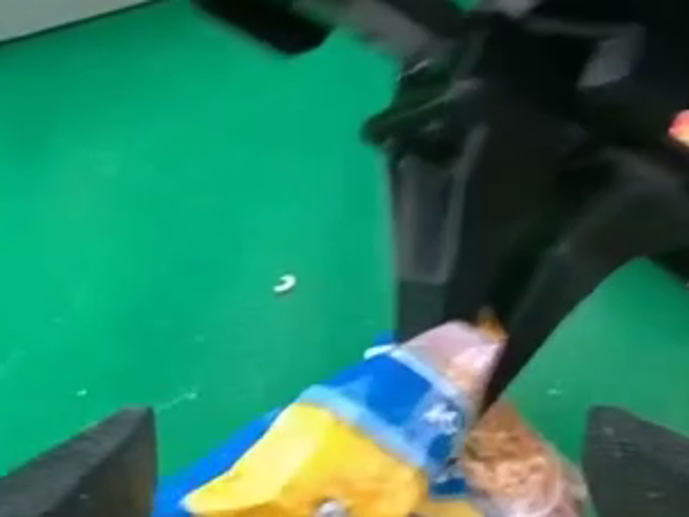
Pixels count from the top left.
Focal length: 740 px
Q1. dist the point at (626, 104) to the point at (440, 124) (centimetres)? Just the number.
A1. 4.0

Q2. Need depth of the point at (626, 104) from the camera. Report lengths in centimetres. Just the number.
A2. 16.7

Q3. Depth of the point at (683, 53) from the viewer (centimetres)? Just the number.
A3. 16.6

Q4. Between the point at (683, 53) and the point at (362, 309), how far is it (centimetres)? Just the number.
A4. 14.8

